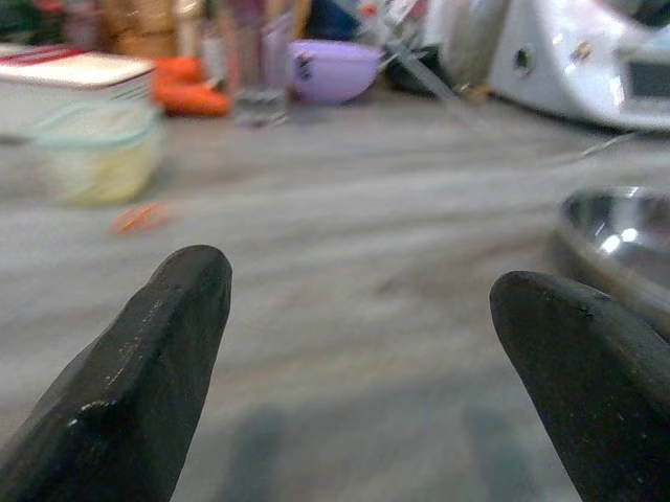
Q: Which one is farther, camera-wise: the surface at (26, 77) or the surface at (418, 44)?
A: surface at (418, 44)
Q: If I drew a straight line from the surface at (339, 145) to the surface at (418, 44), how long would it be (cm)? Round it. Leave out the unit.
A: 35
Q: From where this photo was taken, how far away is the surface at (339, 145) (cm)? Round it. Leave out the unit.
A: 42
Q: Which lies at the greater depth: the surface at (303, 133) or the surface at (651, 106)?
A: surface at (651, 106)
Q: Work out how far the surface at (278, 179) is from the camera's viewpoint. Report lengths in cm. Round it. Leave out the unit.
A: 33
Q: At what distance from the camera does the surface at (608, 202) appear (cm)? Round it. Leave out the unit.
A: 27
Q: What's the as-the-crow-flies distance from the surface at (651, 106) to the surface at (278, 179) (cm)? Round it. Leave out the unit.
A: 49
